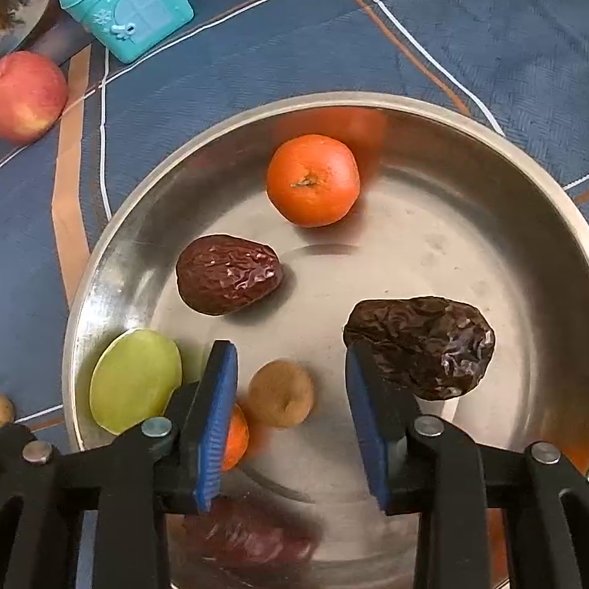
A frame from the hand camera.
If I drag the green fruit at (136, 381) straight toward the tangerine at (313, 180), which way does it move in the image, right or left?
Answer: right
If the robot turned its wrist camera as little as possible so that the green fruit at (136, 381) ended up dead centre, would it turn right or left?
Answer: left
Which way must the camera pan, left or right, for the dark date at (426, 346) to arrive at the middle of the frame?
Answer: right
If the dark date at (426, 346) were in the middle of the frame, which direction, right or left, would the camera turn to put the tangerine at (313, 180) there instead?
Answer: left
